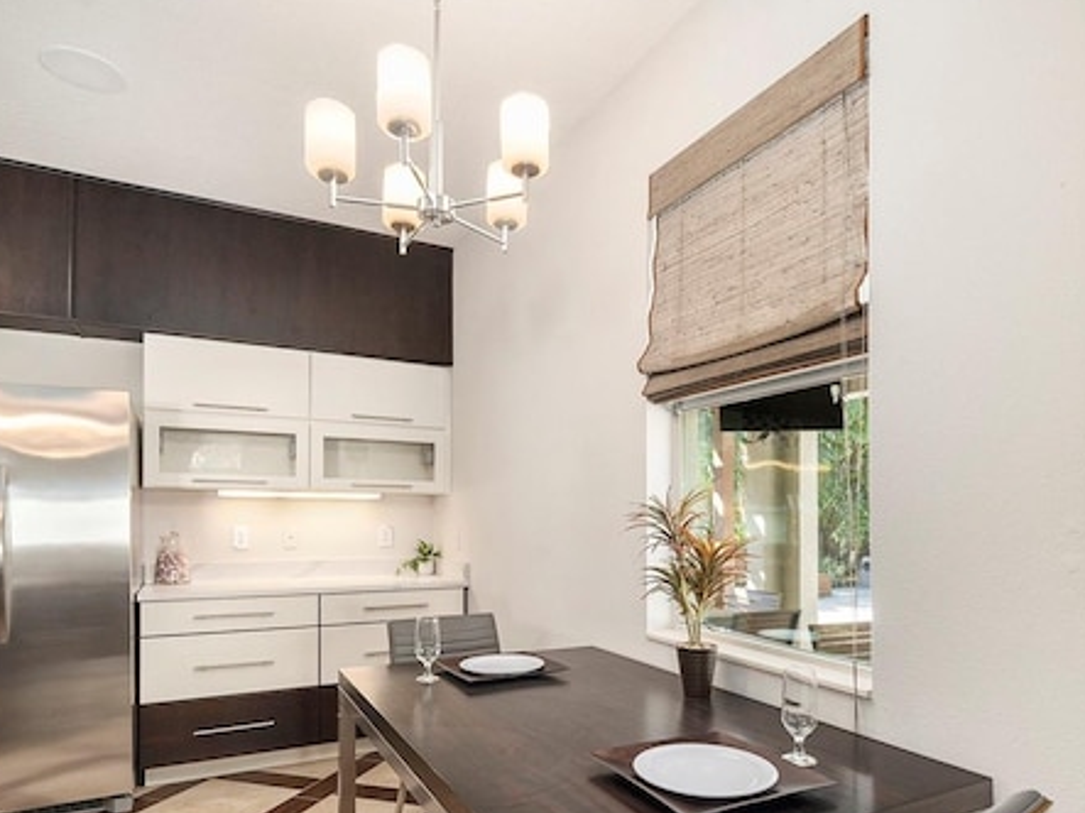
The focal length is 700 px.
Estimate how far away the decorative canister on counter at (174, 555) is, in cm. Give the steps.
Edges: (171, 531), (171, 586)
Physical span ≈ 27.1 cm
Span in the image = 586 − 531 = 55 px
Depth = focal length × physical span / span in the image = 700 × 27.1 / 55 = 344.9 cm
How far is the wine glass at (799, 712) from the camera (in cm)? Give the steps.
Edges: (799, 670), (799, 766)
Physical span ≈ 18.4 cm
Span in the image = 766 − 670 = 96 px
Depth = focal length × physical span / span in the image = 700 × 18.4 / 96 = 134.2 cm
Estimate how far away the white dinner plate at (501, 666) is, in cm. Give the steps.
Edges: (458, 665), (545, 665)
Physical span ≈ 24.7 cm
Span in the image = 545 − 458 = 87 px
Depth = focal length × physical span / span in the image = 700 × 24.7 / 87 = 198.7 cm
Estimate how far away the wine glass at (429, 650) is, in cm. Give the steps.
Edges: (426, 616), (430, 684)
Physical span ≈ 18.6 cm
Span in the image = √((430 − 426)² + (684 − 616)²) = 68 px
Depth = focal length × physical span / span in the image = 700 × 18.6 / 68 = 191.5 cm
